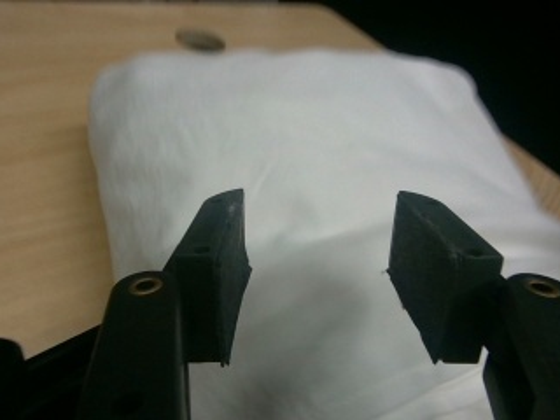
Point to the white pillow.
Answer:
[300,132]

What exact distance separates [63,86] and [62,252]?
0.152 metres

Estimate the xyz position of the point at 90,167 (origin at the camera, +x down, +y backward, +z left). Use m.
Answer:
(-0.026, -0.229, 0.115)

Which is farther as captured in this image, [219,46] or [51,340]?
[219,46]

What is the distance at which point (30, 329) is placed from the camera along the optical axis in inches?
6.29

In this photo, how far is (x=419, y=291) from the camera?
83mm

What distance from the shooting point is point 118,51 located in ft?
1.079

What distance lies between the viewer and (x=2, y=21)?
0.319 metres

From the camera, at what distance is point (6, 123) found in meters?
0.237

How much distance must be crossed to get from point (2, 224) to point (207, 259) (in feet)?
0.571

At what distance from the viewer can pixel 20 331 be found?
0.159 m

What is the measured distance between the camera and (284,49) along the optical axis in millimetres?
415

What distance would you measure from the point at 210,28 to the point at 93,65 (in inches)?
5.88

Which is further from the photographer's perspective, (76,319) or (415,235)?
(76,319)

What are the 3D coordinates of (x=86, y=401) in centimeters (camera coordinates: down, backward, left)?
(2.4, -4.7, 2.4)

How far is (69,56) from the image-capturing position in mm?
307

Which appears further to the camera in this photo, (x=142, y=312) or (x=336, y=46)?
(x=336, y=46)

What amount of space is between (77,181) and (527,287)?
224mm
